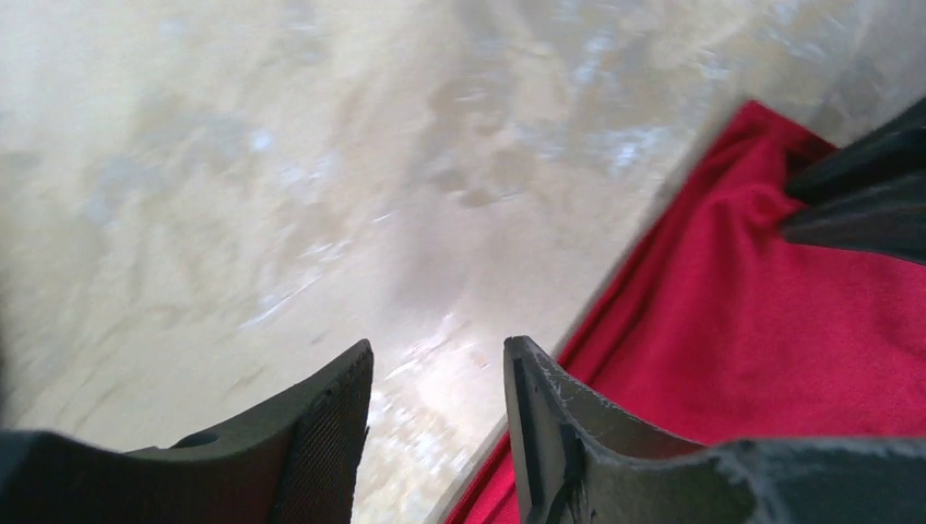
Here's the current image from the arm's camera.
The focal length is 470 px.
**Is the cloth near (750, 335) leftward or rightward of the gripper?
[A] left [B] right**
B

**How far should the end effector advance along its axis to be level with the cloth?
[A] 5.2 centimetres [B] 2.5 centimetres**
B

